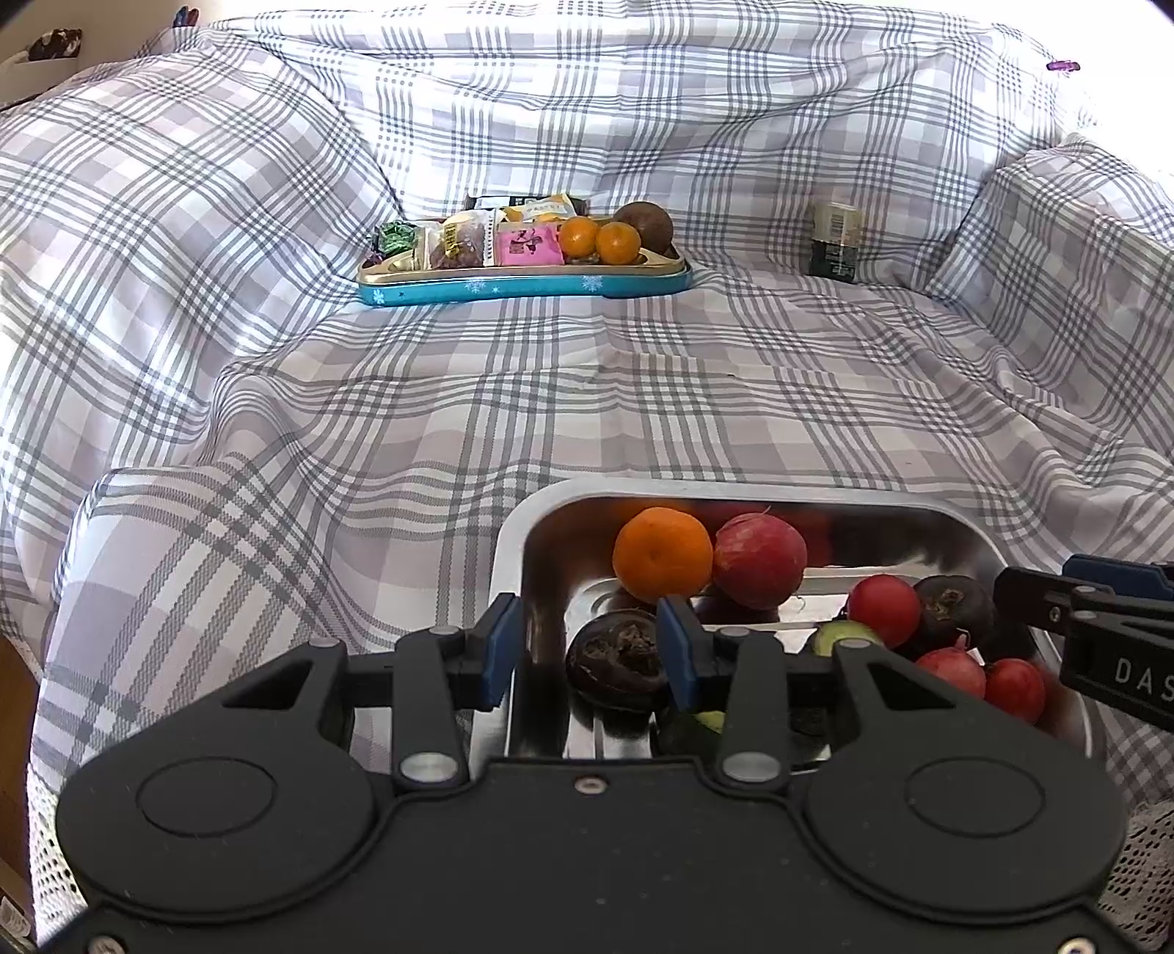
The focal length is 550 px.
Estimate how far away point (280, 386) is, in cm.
31.7
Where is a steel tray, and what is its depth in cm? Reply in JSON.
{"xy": [742, 490], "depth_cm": 24.7}
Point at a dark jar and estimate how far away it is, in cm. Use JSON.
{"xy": [836, 241], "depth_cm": 52.8}
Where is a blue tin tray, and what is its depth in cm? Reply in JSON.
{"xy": [513, 284], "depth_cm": 43.6}
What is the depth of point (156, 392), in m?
0.29
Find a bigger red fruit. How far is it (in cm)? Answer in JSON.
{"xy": [759, 560], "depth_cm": 21.6}
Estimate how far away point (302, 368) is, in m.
0.34
